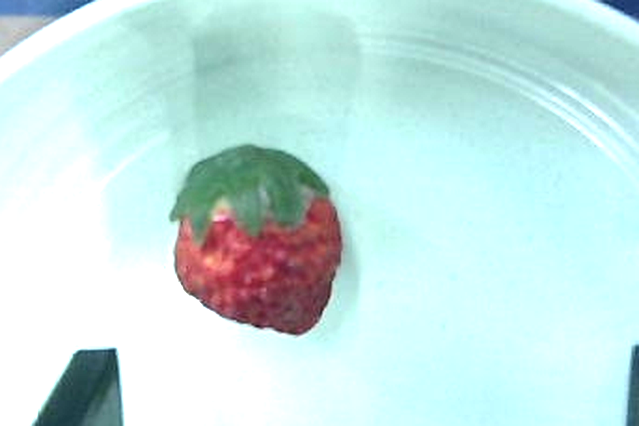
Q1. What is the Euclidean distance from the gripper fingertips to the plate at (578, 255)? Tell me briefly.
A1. The plate at (578, 255) is located 49 millimeters from the end effector's fingertips.

